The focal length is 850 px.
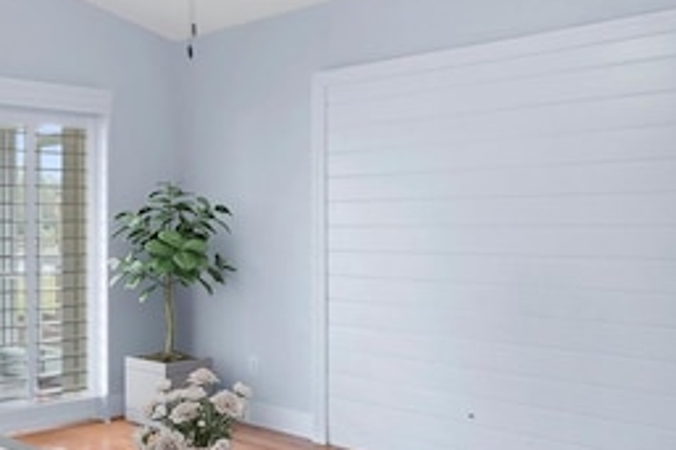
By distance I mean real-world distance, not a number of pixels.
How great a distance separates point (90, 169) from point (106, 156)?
138mm

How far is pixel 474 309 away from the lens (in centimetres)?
463

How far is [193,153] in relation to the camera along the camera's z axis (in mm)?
5966

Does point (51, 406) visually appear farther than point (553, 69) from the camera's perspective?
Yes

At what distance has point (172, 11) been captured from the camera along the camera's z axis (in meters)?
5.49

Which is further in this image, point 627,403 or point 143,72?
point 143,72

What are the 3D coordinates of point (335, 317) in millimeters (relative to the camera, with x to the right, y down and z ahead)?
(-41, 551, 5179)

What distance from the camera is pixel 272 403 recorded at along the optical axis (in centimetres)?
552

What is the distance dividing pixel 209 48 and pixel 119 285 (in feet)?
5.71

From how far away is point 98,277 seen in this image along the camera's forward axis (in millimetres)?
5503

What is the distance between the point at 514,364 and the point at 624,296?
2.08ft

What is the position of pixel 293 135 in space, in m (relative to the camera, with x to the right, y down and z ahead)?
(-0.30, -0.55, 5.38)

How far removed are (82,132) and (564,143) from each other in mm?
2944

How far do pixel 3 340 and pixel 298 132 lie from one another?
2230 millimetres

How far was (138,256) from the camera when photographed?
5.44m

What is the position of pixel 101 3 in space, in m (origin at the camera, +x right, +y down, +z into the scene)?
(-1.55, -1.45, 5.41)

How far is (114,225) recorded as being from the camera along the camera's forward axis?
18.2 ft

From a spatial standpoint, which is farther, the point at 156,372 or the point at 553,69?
the point at 156,372

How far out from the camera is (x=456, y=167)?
469cm

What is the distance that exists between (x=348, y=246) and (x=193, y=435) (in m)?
2.44

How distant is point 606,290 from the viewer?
422 centimetres
